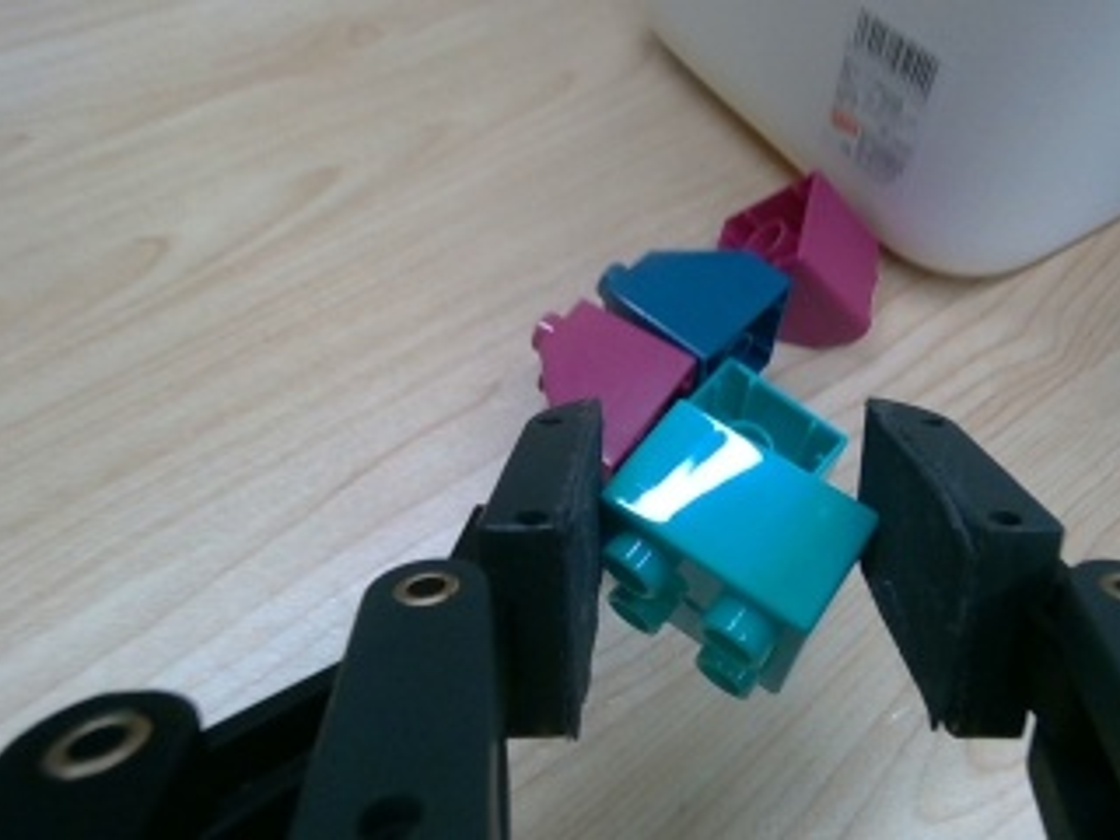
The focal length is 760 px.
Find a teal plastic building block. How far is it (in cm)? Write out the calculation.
Position in the image: (736, 537)
Opposite edges: (624, 467), (823, 611)
Apparent size = √((823 - 624)² + (611 - 467)²) = 246 px
Real size ≈ 2.6 cm
Depth = focal length · real size / apparent size = 760 · 2.6 / 246 = 8.0 cm
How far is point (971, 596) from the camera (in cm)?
7.1
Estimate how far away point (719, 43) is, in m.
0.221
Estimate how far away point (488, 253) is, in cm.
21.0
